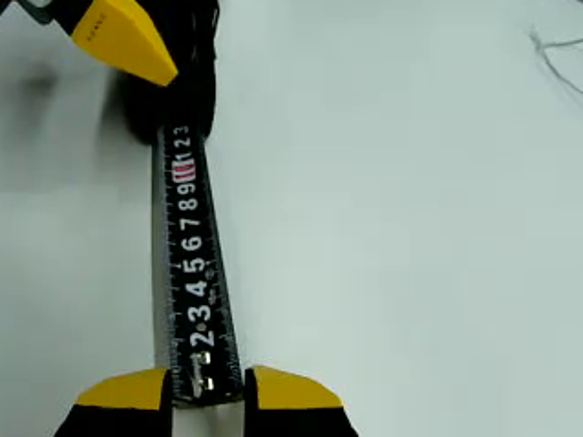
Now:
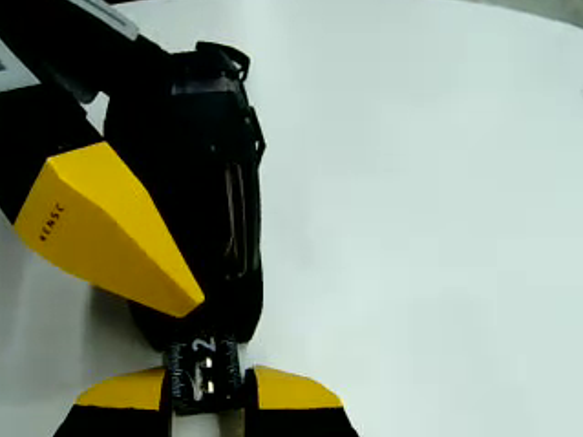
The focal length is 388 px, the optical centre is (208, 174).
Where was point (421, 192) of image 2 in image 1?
[346, 73]
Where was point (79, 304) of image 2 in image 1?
[93, 130]
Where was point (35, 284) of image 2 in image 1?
[60, 122]
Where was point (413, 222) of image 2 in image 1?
[337, 89]
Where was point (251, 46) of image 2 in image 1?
out of view
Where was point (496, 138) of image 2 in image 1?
[422, 48]
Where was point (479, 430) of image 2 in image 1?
[383, 223]
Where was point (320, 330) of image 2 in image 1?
[260, 142]
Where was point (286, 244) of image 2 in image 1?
[239, 94]
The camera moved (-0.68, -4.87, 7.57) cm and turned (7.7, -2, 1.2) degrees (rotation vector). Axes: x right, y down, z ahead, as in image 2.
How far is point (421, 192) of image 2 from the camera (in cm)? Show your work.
In image 1: (346, 73)
Lens distortion: too large to triangulate
Depth ≈ 18.2 cm
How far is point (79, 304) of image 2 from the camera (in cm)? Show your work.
In image 1: (93, 130)
Lens distortion: too large to triangulate
Depth ≈ 14.8 cm
